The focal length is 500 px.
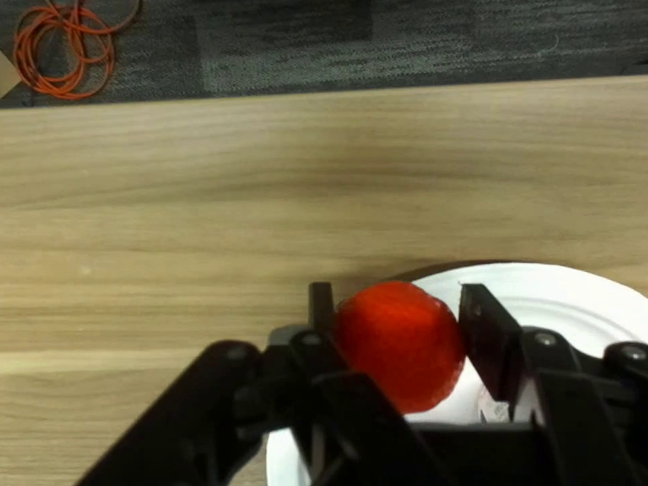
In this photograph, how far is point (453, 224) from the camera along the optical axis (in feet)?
0.74

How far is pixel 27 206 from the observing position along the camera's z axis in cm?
22.3

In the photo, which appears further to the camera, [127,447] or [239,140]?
[239,140]

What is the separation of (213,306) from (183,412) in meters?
0.14

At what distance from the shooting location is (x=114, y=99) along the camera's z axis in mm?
1244

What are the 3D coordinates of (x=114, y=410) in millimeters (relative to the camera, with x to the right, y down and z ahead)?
(-111, 89, 258)

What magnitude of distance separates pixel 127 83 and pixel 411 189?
1203mm

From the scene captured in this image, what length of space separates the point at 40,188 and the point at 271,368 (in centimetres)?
16.3

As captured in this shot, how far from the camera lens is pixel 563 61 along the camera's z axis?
120.7cm

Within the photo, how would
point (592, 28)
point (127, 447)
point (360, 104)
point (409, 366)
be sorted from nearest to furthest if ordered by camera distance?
point (127, 447), point (409, 366), point (360, 104), point (592, 28)

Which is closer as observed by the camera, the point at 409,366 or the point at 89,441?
the point at 409,366

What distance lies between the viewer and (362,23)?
3.886ft

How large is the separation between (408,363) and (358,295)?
0.090 feet

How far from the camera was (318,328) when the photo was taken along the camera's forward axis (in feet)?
0.44

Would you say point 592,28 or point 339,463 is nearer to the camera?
point 339,463

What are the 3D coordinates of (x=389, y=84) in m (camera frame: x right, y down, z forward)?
(0.159, -0.391, 1.224)

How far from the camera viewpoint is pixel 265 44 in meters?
1.20

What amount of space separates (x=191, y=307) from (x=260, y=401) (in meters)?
0.13

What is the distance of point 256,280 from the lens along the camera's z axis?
235 millimetres

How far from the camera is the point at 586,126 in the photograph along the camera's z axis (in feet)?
0.70

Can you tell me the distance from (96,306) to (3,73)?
1280 mm

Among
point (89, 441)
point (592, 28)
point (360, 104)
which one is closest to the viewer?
point (360, 104)

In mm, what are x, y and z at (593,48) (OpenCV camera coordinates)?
(638, -460, 1198)
